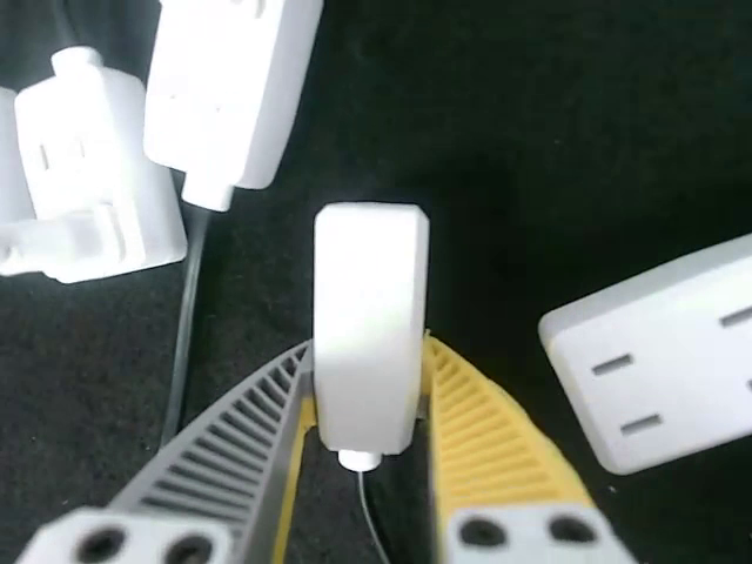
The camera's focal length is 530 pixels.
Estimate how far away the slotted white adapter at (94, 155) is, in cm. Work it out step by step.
Actual size ≈ 5.3 cm
Opposite edges: (94, 49), (94, 279)
Size in pixels = 279 - 49 = 230 px
Distance = focal length * actual size / size in pixels = 530 * 5.3 / 230 = 12.2 cm
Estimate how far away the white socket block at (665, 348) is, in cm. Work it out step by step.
Actual size ≈ 3.2 cm
Opposite edges: (641, 273), (700, 451)
Size in pixels = sqrt((700 - 641)^2 + (451 - 273)^2) = 188 px
Distance = focal length * actual size / size in pixels = 530 * 3.2 / 188 = 9.0 cm
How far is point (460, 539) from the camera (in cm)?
7.3
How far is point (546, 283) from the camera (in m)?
0.113
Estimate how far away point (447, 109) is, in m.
0.117
